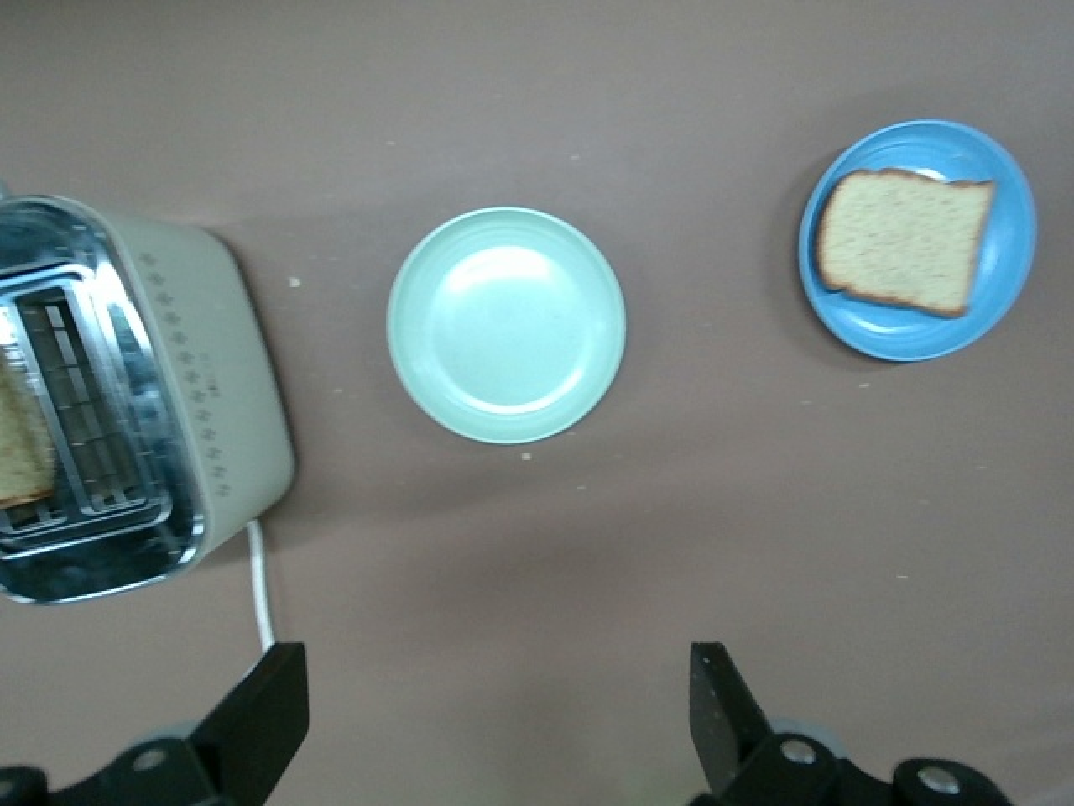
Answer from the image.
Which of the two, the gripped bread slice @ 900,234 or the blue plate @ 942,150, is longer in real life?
the blue plate
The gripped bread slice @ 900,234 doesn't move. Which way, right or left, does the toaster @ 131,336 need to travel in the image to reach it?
right
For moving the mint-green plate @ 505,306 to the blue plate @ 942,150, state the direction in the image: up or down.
up
